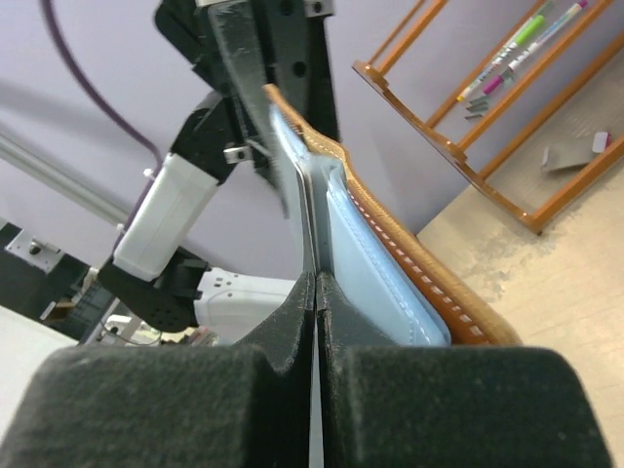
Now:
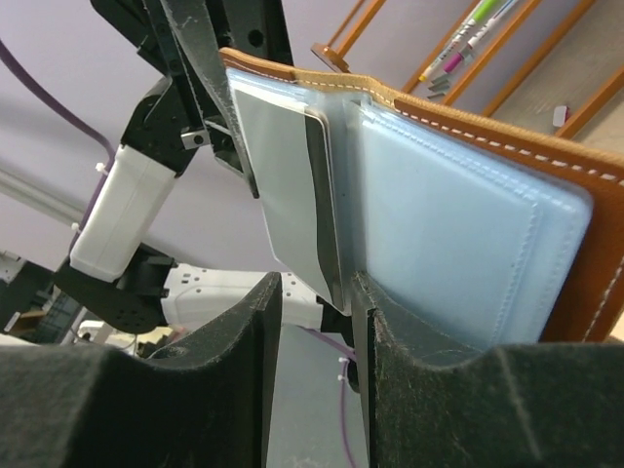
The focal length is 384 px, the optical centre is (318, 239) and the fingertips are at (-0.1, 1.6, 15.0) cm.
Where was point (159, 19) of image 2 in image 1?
[214, 48]
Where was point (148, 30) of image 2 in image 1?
[204, 50]
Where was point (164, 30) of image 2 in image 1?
[218, 57]
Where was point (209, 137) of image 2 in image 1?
[250, 154]
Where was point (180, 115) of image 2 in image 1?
[226, 128]
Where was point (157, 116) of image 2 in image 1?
[205, 128]
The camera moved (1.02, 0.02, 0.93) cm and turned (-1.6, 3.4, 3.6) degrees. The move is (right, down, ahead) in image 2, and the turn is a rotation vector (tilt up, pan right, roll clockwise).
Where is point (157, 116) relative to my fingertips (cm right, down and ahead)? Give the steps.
Same point in image 1: (205, 128)
Lens distortion: small, but there's too little parallax to triangulate reliably
Depth by eye ~ 30.1 cm
Right of the camera ~ -12.8 cm
Down from the camera ~ -9.7 cm
Offset = (right, down, depth) - fingertips = (-12.8, -9.7, 30.1) - (-0.1, 1.6, 15.0) = (-12.7, -11.3, 15.1) cm
Between the fingers? no
